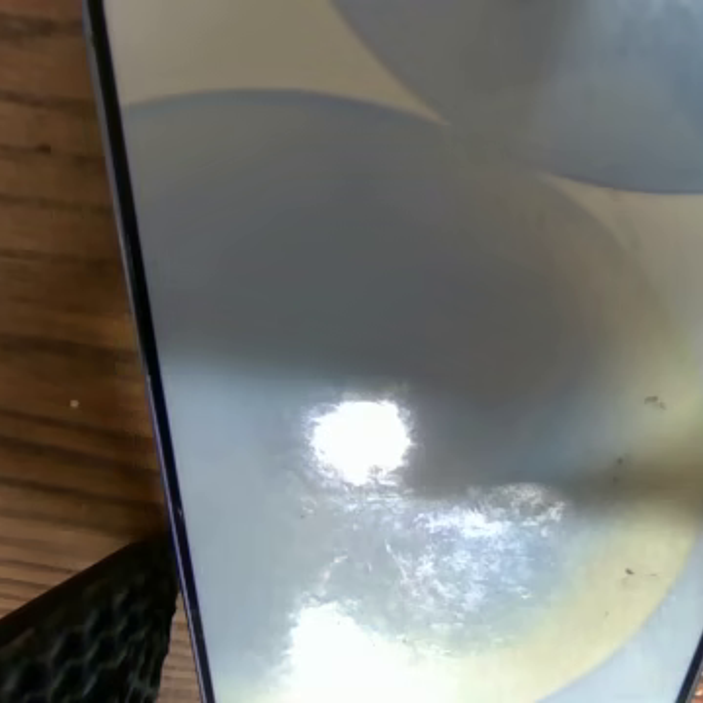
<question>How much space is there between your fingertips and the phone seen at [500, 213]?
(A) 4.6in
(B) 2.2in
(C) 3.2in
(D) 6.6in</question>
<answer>B</answer>
